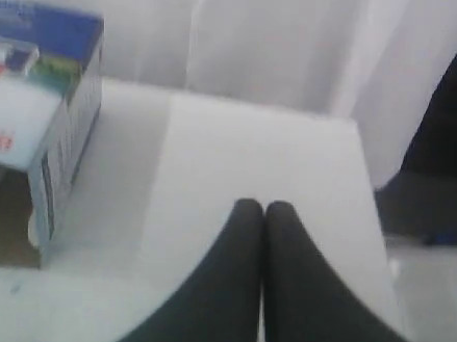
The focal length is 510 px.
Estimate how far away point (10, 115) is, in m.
0.452
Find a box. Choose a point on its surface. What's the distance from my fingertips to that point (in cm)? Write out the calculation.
Where the fingertips would meet: at (262, 239), depth ≈ 12.0 cm
Box: at (17, 64), depth ≈ 50.4 cm
Ahead = object depth - fingertip depth = 50.4 - 12.0 = 38.4 cm
Right of the fingertips ≈ -24.1 cm
Down from the fingertips ≈ -6.9 cm
Straight-line distance = √(ahead² + right² + down²) = √(38.4² + (-24.1)² + (-6.9)²) = 45.9 cm
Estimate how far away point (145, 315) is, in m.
0.483
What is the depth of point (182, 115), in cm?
70.1
